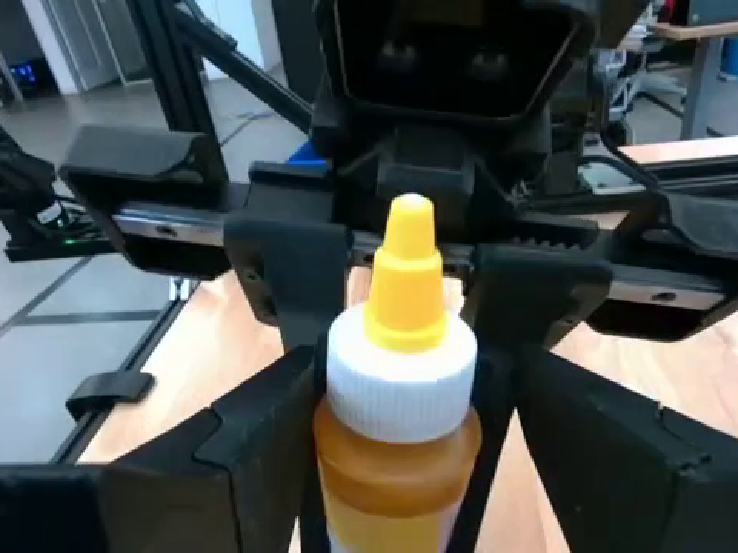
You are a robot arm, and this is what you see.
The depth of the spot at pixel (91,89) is 527.8 cm.
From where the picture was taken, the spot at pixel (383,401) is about 8.6 cm away.
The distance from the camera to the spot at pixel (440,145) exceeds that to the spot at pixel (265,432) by 5.5 cm.
